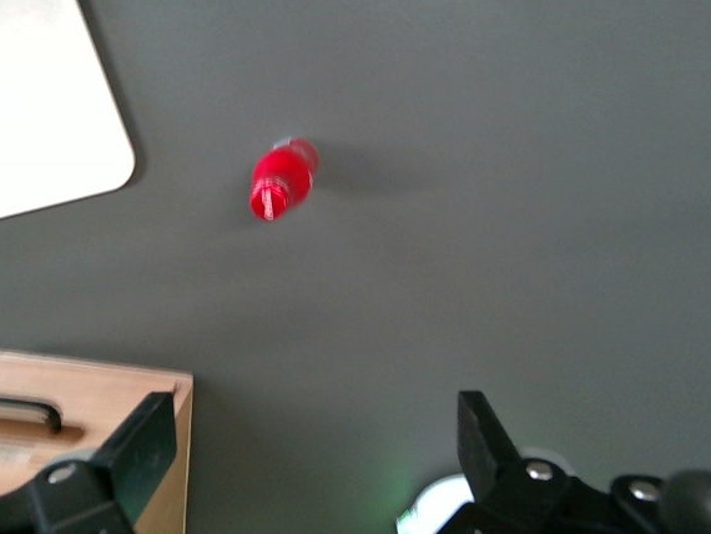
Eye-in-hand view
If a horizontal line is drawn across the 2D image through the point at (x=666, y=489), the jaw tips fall above it.
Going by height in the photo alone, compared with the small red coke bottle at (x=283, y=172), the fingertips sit lower.
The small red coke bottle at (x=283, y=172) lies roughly 9 in from the fingertips.
